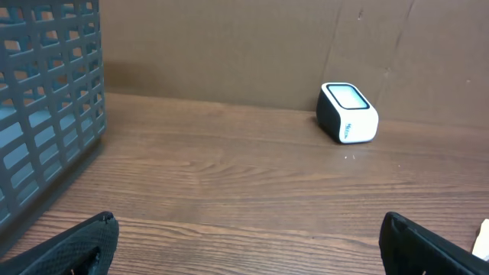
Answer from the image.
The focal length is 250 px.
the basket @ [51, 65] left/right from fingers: left: 21 centimeters
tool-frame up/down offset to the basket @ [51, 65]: up: 3 centimeters
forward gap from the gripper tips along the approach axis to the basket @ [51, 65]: 20 centimeters
